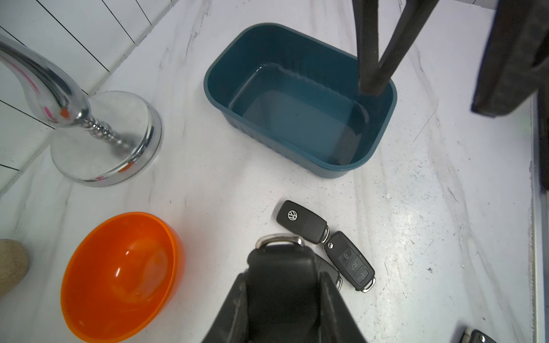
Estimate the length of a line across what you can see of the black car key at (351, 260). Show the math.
True span ≈ 3.3 cm
Endpoints: (340, 271), (361, 253)
Span in the image = √((361 − 340)² + (271 − 253)²) = 28 px
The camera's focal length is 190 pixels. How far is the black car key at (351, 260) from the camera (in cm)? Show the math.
Distance from the camera = focal length × true span / span in the image = 190 × 3.3 / 28 = 22.4 cm
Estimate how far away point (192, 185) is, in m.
0.273
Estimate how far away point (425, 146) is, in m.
0.295
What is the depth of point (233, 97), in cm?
31.8
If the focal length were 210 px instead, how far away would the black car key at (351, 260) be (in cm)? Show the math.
Distance from the camera = focal length × true span / span in the image = 210 × 3.3 / 28 = 24.8 cm
